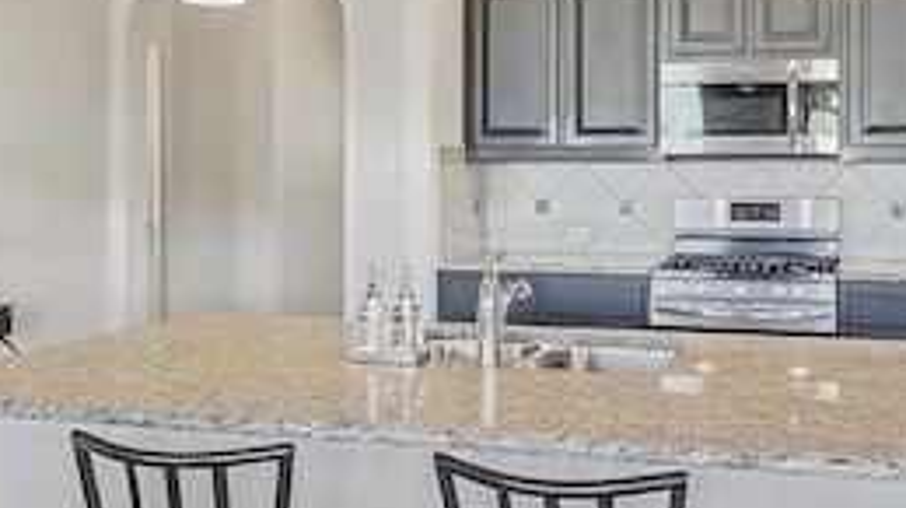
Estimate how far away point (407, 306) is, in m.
2.389
